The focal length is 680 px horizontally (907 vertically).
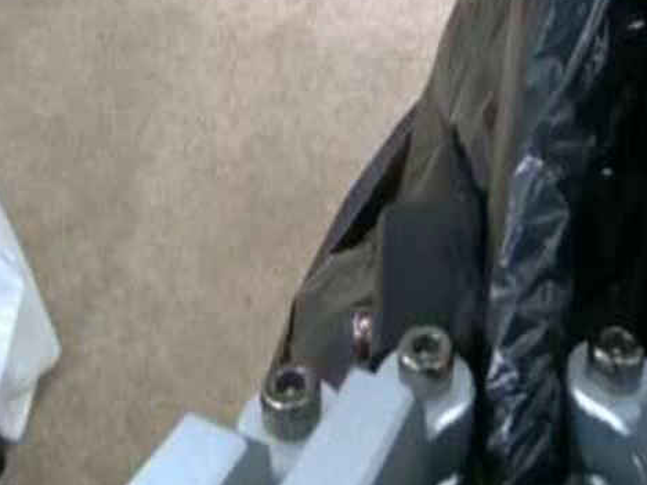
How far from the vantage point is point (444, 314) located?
0.111 m

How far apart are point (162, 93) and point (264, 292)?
28.4cm

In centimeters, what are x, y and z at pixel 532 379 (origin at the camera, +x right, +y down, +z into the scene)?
(3.2, 1.6, 10.1)

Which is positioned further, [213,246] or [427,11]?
[427,11]

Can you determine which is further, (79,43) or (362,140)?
(79,43)

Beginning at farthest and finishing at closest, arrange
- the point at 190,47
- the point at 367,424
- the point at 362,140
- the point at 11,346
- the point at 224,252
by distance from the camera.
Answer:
1. the point at 190,47
2. the point at 362,140
3. the point at 224,252
4. the point at 11,346
5. the point at 367,424

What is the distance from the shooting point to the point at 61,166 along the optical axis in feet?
2.596

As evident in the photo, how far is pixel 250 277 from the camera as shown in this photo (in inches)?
27.22

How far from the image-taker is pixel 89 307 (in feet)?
2.240

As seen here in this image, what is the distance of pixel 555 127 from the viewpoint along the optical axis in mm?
101

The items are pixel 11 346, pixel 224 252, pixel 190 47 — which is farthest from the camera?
pixel 190 47

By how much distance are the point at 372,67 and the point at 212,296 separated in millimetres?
326

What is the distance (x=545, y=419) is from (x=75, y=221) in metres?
0.707

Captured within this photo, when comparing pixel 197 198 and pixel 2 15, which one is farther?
pixel 2 15

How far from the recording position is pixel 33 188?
30.46 inches

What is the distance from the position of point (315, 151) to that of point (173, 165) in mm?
159

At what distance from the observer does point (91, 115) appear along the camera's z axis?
2.750 feet

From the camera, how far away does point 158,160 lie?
79.1cm

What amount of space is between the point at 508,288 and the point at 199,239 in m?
0.638

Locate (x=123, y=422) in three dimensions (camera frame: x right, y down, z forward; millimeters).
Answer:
(-167, 114, 613)

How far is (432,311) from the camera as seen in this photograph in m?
0.112

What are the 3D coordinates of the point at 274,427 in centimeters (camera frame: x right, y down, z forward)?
(-0.7, 2.0, 10.2)

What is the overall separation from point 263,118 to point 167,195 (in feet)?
0.444
